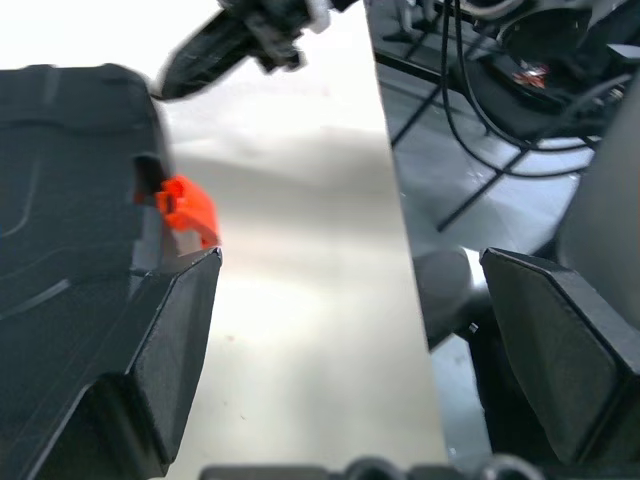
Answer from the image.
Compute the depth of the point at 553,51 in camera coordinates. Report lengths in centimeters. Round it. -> 26 cm
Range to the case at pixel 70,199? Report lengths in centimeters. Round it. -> 16 cm
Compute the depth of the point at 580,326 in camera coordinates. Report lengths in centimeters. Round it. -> 7 cm
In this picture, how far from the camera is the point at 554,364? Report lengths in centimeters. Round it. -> 7 cm
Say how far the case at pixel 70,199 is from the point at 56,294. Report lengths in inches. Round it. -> 2 in
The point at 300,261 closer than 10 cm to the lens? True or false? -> false
